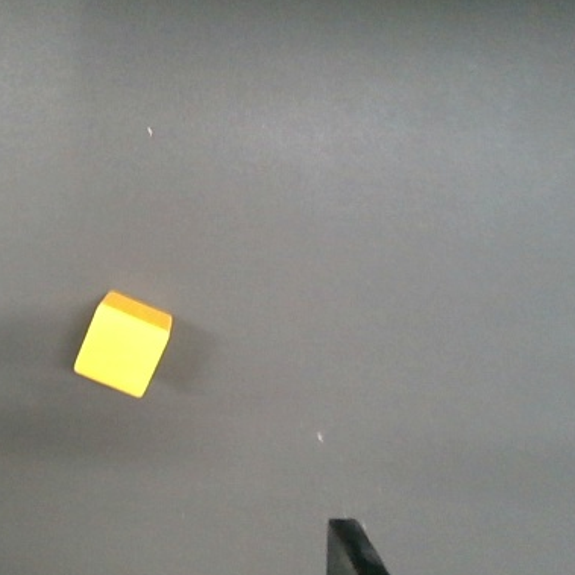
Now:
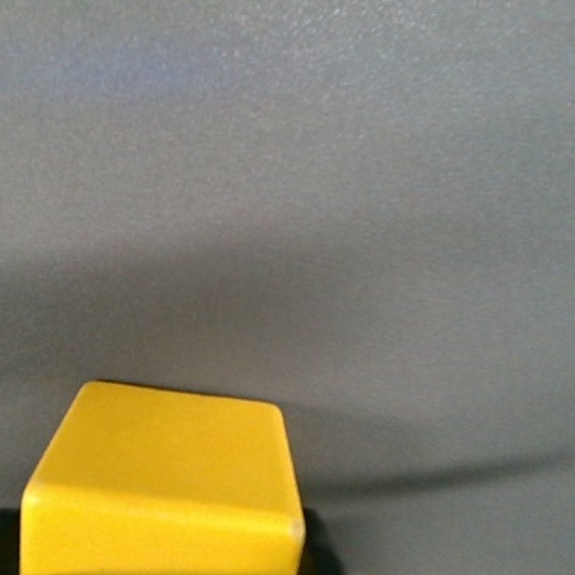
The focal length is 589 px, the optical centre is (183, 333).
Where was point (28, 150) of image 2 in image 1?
[113, 214]
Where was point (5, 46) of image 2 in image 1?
[116, 182]
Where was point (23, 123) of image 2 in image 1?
[114, 206]
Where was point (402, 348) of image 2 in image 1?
[212, 309]
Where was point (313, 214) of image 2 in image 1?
[194, 259]
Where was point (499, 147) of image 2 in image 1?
[253, 255]
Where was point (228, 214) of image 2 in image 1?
[169, 251]
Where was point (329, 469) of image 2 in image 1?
[180, 346]
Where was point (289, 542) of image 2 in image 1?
[160, 336]
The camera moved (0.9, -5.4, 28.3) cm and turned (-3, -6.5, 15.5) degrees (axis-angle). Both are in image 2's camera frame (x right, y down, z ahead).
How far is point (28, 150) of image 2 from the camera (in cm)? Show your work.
In image 1: (113, 214)
Lens distortion: small
Without the rotation = (113, 214) rotated by (3, 6.5, -15.5) degrees = (146, 197)
Disparity in x = 146 − 28 = 118 px
Pixels from centre = 146 − 183 = -37 px
Depth = (focal length × move right − pixels from centre × move ahead) ÷ disparity = (589 × 0.9 − (-37) × 28.3) ÷ 118 = (530.1 − (-1047.1)) ÷ 118 = 1577.2 ÷ 118 = 13.4 cm
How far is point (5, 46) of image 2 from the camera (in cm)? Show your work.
In image 1: (116, 182)
Lens distortion: small
Without the rotation = (116, 182) rotated by (3, 6.5, -15.5) degrees = (140, 165)
Disparity in x = 140 − 5 = 135 px
Pixels from centre = 140 − 183 = -43 px
Depth = (focal length × move right − pixels from centre × move ahead) ÷ disparity = (589 × 0.9 − (-43) × 28.3) ÷ 135 = (530.1 − (-1216.9)) ÷ 135 = 1747 ÷ 135 = 12.9 cm
